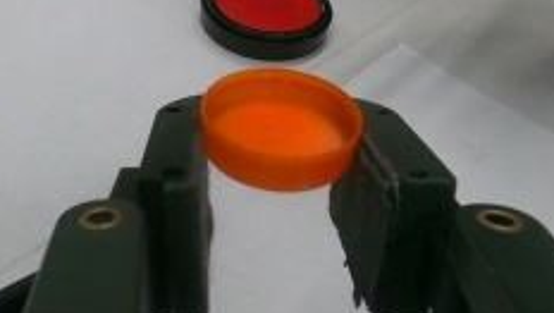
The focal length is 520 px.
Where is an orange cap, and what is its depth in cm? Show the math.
Pixel: (280, 127)
Opposite edges: (204, 131), (361, 131)
Span in pixels = 361 − 204 = 157 px
Physical span ≈ 3.1 cm
Depth = focal length × physical span / span in pixels = 520 × 3.1 / 157 = 10.3 cm
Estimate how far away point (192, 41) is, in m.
0.262
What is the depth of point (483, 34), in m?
0.295
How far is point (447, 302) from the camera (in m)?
0.081
